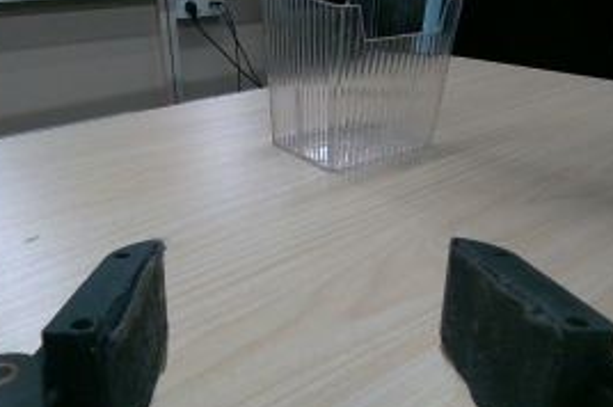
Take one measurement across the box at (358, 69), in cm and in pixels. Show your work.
Physical span ≈ 12.9 cm
Opposite edges: (265, 78), (450, 61)
Apparent span = √((450 − 265)² + (78 − 61)²) = 186 px
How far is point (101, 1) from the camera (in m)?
1.406
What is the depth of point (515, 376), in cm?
7.8
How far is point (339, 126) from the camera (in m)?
0.320
